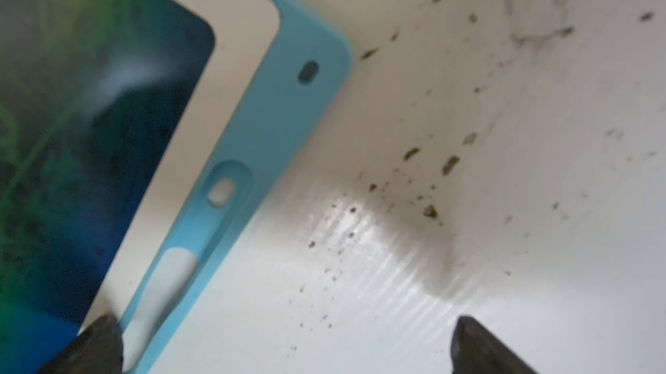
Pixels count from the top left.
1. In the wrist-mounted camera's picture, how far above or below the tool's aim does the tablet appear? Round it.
3 inches up
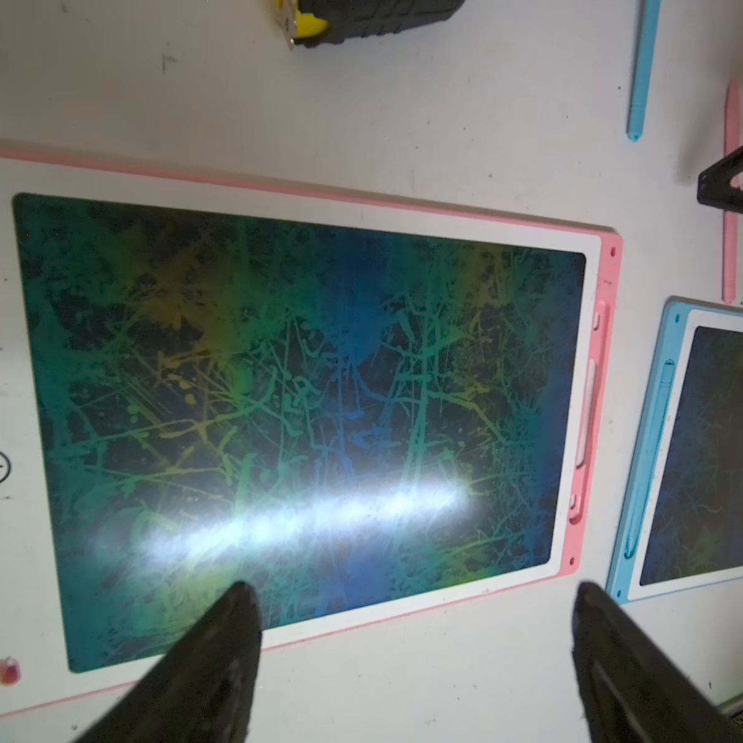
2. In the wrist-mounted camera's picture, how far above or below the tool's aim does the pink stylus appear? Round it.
5 inches up
